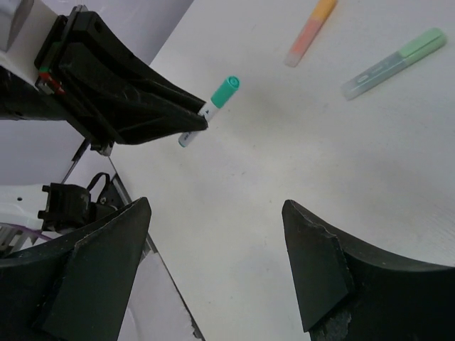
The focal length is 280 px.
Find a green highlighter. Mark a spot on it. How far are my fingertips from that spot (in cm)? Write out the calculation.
Where the fingertips would meet: pixel (215, 205), depth ≈ 14.9 cm
Green highlighter: pixel (434, 39), depth ≈ 30.6 cm
Forward = object depth − fingertip depth = 30.6 − 14.9 = 15.7 cm
Right of the fingertips ≈ 23.5 cm
Down from the fingertips ≈ -16.7 cm
Straight-line distance = √(forward² + right² + down²) = √(15.7² + 23.5² + (-16.7)²) = 32.8 cm
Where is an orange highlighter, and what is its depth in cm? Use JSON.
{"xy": [306, 33], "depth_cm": 41.8}
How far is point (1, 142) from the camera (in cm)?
66.9
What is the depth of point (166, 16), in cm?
70.7
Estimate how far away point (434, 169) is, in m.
0.283
